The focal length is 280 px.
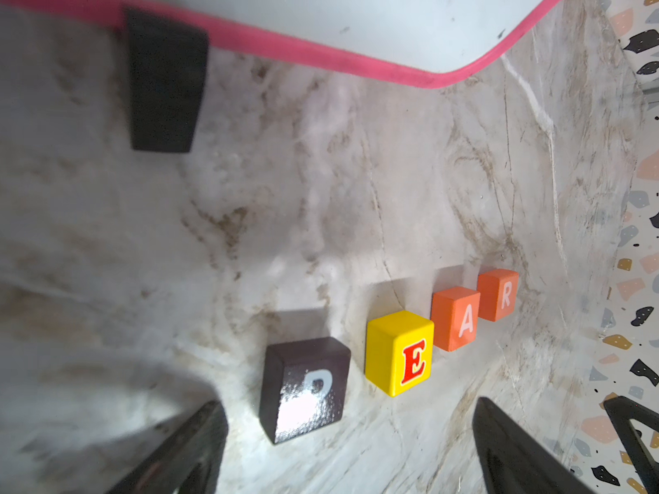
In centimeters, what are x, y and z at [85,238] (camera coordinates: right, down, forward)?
(-6.0, -0.2, 7.3)

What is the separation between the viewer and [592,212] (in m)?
0.335

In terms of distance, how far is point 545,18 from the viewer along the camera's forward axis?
19.0cm

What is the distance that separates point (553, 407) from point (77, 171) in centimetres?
52.9

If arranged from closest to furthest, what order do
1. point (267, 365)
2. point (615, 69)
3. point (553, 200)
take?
point (267, 365)
point (553, 200)
point (615, 69)

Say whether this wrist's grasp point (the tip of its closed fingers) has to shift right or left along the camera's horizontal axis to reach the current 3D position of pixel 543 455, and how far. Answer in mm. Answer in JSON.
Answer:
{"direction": "right", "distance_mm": 46}

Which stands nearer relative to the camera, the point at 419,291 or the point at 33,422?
the point at 33,422

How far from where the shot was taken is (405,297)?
146 mm

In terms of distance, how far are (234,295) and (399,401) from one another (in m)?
0.117

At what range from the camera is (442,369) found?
17.8 cm

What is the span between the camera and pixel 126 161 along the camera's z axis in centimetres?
7.5

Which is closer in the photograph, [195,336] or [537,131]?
[195,336]

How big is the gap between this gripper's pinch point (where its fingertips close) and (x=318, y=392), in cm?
1.4

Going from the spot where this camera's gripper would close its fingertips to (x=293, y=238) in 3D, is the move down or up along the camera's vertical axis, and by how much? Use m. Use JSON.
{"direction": "up", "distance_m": 0.056}

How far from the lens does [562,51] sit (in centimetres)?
21.3

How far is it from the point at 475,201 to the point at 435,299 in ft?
0.217

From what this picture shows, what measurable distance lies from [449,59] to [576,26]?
234mm

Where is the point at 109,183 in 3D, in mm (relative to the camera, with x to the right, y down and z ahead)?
(-54, -15, 74)

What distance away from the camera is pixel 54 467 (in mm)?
75

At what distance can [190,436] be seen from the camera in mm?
78

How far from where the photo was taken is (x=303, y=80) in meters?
0.098

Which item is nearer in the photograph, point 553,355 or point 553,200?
point 553,200

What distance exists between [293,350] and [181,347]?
3.6 cm

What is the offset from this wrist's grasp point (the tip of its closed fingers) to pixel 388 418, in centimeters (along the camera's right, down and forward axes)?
(2.7, 3.7, 5.9)

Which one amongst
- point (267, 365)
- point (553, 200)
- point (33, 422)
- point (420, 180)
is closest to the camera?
point (33, 422)

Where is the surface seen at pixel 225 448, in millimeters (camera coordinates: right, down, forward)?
(-37, 68, 101)

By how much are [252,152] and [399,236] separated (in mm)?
78
